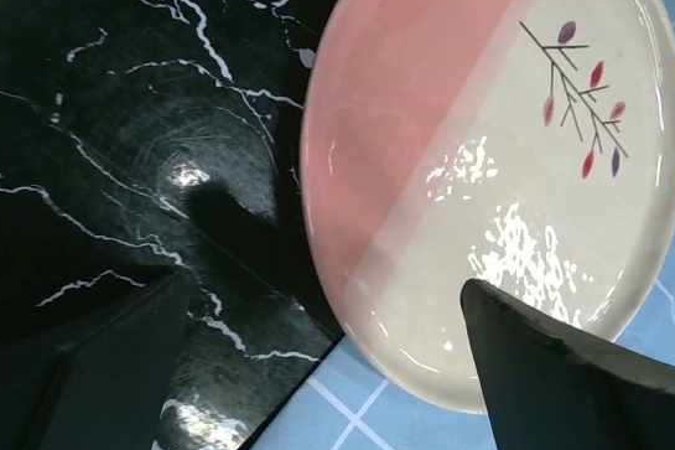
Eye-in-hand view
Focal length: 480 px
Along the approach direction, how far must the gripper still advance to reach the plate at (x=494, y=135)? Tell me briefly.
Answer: That'd be 0.072 m.
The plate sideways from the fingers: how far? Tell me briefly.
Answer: Roughly 0.067 m to the right.
